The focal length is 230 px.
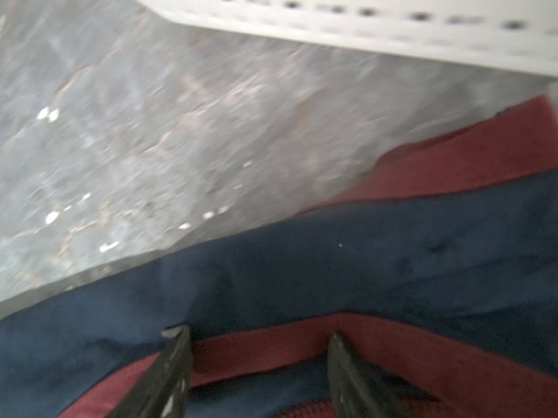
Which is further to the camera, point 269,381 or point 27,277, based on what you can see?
point 27,277

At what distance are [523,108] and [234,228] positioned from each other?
11.2 centimetres

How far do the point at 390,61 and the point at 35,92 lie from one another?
7.08 inches

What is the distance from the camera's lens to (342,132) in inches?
3.86

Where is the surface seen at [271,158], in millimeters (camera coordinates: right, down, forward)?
(-4, -21, 103)

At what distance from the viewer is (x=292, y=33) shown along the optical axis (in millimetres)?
99

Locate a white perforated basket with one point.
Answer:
(375,29)

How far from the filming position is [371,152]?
0.097m

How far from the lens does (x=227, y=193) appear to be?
0.347 ft

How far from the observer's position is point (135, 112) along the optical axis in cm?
11.2

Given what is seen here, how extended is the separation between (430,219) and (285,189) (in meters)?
0.055

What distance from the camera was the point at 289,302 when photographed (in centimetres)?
9.6

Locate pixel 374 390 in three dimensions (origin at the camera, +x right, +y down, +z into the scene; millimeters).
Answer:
(27, 48, 68)

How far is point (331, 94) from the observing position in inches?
3.86

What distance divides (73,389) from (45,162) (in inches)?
4.44

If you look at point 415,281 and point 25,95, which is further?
point 25,95

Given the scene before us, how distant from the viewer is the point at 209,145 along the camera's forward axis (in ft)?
0.349

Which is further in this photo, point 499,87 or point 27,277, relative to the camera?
point 27,277
